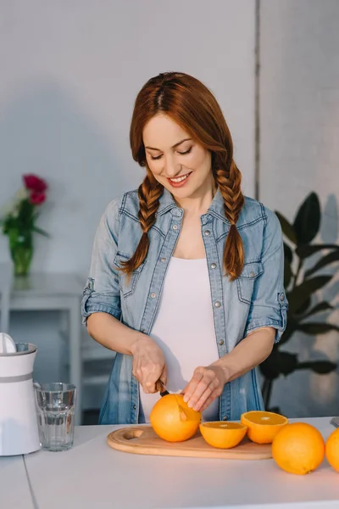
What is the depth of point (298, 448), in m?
1.652
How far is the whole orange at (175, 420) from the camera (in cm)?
177.5
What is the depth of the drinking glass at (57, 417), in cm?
177.3
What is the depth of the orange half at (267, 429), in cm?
178.6
